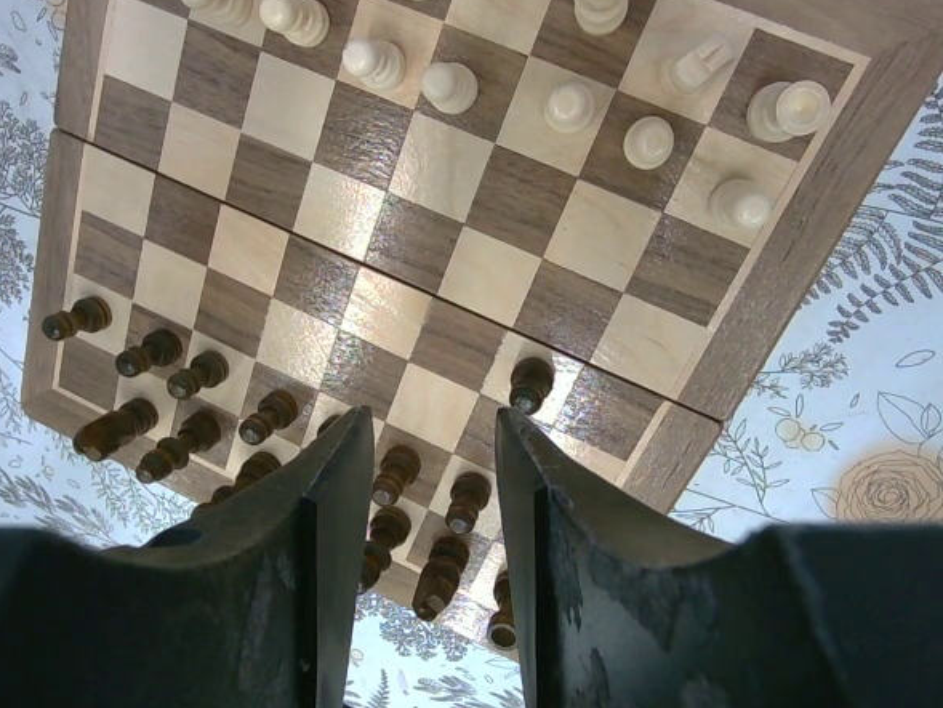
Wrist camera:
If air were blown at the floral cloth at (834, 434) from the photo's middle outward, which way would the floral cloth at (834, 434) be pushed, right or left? right
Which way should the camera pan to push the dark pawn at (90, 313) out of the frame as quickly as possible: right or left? right
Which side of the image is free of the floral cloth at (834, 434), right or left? left
